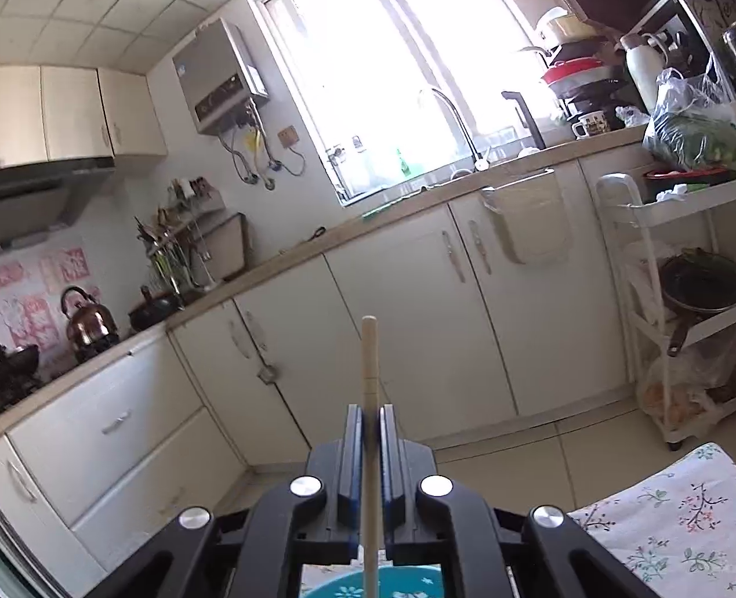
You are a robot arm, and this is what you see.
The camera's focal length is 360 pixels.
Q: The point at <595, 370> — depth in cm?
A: approximately 86.5cm
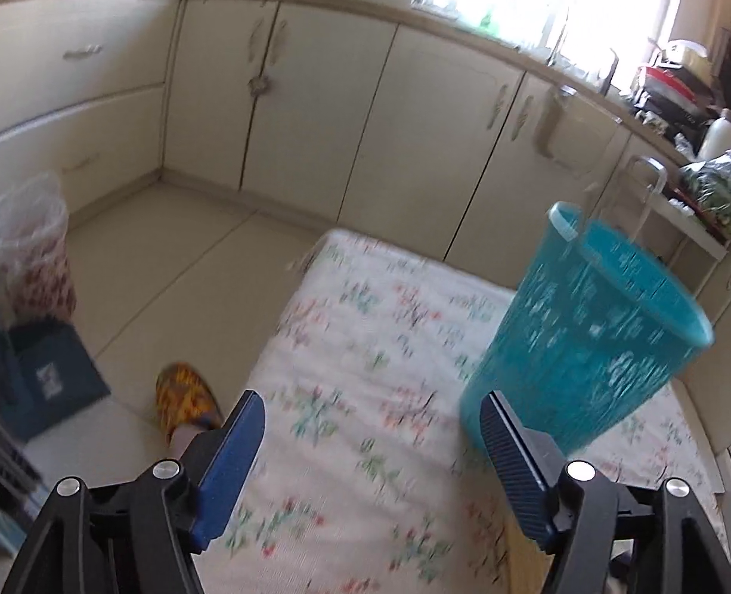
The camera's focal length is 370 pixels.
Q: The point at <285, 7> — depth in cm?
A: approximately 81.6cm
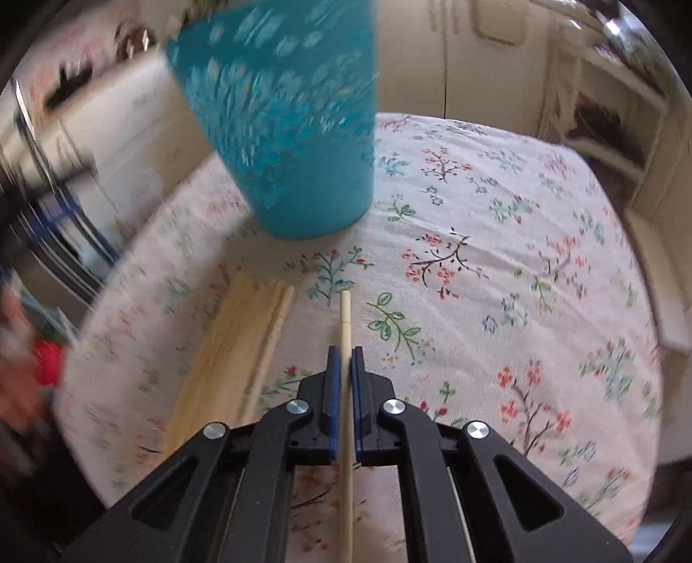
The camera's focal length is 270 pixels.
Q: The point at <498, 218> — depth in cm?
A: approximately 17.7cm
